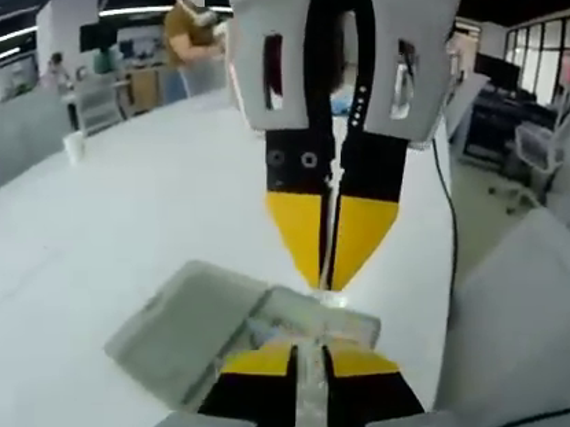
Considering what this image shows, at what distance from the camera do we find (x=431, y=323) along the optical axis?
29.6cm

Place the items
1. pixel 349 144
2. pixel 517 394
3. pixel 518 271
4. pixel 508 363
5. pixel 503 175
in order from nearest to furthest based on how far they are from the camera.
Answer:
pixel 349 144 < pixel 517 394 < pixel 508 363 < pixel 518 271 < pixel 503 175

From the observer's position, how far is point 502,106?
1990 mm

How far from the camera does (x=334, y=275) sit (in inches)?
4.48

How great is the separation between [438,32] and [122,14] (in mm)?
5277

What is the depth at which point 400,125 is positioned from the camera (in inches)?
3.45

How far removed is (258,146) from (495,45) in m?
5.696

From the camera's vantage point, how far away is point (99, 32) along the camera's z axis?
2.679m

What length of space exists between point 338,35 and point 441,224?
454mm

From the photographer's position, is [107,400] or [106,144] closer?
[107,400]

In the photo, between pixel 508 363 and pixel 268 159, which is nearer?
pixel 268 159

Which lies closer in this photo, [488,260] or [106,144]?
[488,260]

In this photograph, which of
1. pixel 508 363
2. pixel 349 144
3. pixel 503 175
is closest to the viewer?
pixel 349 144

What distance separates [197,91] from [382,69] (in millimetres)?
1577

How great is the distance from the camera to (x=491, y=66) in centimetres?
230.4

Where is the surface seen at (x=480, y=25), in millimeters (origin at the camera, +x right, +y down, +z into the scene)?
(3504, -3534, 3622)

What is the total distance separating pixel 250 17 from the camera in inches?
3.40

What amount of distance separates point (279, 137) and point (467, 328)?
330mm

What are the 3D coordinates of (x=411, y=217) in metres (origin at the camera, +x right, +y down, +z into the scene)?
(0.221, 0.006, 0.479)

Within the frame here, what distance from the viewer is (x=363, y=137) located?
0.093 m

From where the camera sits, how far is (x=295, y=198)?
0.105 meters

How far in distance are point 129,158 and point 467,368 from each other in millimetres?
842

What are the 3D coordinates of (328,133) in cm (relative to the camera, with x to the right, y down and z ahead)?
(1.5, -2.8, 9.9)
